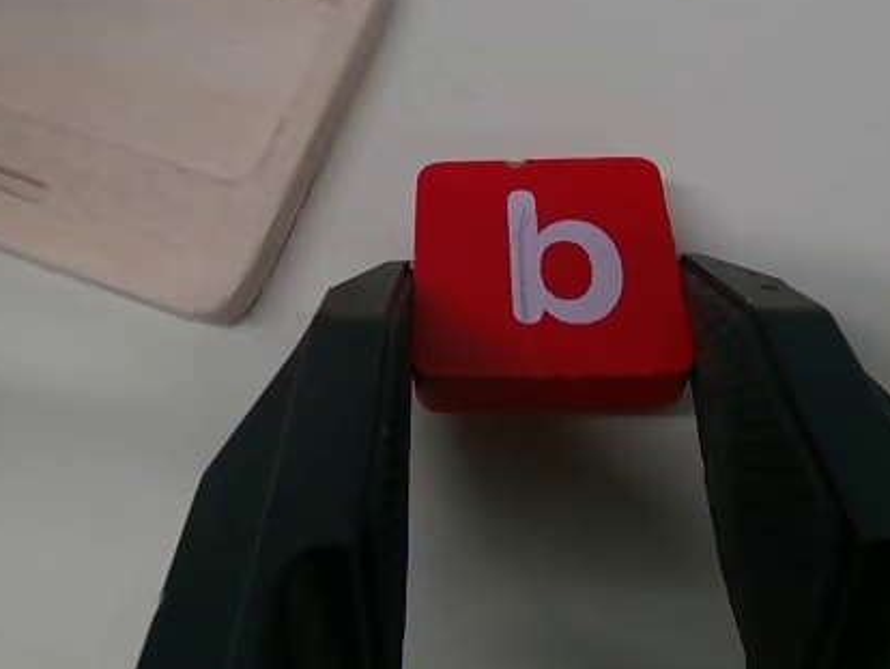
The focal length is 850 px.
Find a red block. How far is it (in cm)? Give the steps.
Location: (547, 306)
Edge pixels: (415, 285), (680, 285)
Span in the image = 680 - 415 = 265 px
Real span ≈ 3.0 cm
Depth = focal length * real span / span in the image = 850 * 3.0 / 265 = 9.6 cm
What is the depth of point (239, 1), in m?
0.14
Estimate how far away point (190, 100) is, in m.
0.14
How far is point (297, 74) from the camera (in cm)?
13.7
